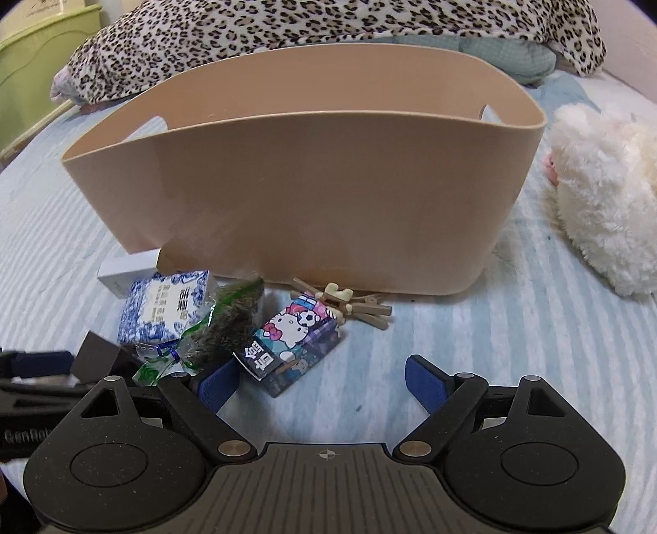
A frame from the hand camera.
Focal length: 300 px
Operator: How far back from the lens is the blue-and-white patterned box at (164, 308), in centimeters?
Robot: approximately 16.4 centimeters
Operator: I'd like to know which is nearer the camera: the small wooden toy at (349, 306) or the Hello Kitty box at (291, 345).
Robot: the Hello Kitty box
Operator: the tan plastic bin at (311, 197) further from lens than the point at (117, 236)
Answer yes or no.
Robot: no
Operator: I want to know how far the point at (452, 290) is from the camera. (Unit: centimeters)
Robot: approximately 16.8 centimeters
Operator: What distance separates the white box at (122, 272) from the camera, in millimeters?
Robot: approximately 174 millimeters
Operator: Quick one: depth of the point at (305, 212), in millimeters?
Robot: approximately 134 millimeters
